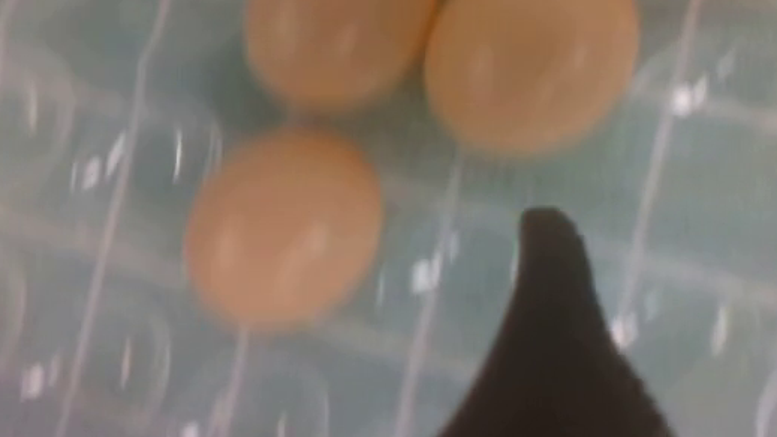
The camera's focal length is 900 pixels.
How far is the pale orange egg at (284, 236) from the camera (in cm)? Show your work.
Real size ≈ 4.8 cm
Edges: (284, 130), (284, 328)
Size in the image = 328 - 130 = 198 px
Distance from the camera = focal length * real size / size in the image = 900 * 4.8 / 198 = 21.8 cm
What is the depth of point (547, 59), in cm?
20.1
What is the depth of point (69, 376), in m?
0.268
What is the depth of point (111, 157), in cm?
26.7
